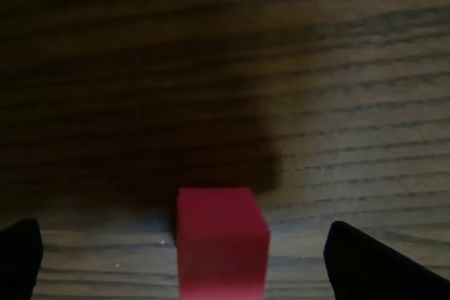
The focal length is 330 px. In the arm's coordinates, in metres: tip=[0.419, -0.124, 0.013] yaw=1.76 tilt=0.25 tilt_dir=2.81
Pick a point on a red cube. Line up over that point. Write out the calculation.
Red cube: pixel (221, 240)
Where the gripper would land: (179, 240)
Error right in the picture ≈ 0.012 m
Error up in the picture ≈ 0.004 m
Picture right, in the arm's axes = (cos(yaw), sin(yaw)) = (cos(1.76), sin(1.76)) = (-0.188, 0.982)
Picture up, in the arm's axes = (-sin(yaw), cos(yaw)) = (-0.982, -0.188)
Move = error right * picture right + error up * picture up = 0.012 * (-0.188, 0.982) + 0.004 * (-0.982, -0.188) = (-0.006, 0.011) m
New position = tip + move = (0.419, -0.124) + (-0.006, 0.011) = (0.413, -0.113) m
Length of the move = sqrt((-0.006)^2 + 0.011^2) = 0.013 m
Lined up already (within 0.02 m)? 0.013 < 0.02, so yes
